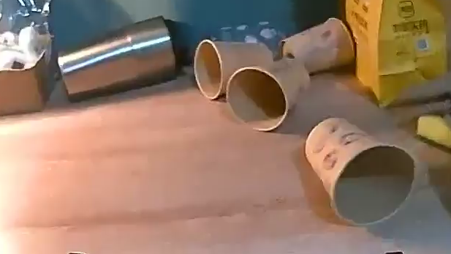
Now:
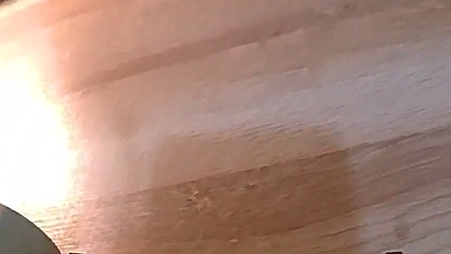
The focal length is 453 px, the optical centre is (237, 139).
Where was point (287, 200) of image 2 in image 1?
out of view
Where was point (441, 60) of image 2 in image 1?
[340, 247]
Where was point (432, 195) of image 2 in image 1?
out of view
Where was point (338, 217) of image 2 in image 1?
out of view
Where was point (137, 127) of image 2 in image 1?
out of view
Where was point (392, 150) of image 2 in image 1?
out of view
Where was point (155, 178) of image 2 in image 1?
out of view
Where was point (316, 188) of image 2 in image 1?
out of view
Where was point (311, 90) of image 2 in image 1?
out of view
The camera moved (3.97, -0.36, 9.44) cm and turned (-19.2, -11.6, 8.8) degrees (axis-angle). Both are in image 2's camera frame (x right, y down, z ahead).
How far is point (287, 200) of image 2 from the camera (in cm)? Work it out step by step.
In image 1: out of view, so can't triangulate
Depth ≈ 19.0 cm
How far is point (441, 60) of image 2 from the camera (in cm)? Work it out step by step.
In image 1: (340, 247)
Lens distortion: too large to triangulate
Depth ≈ 21.2 cm
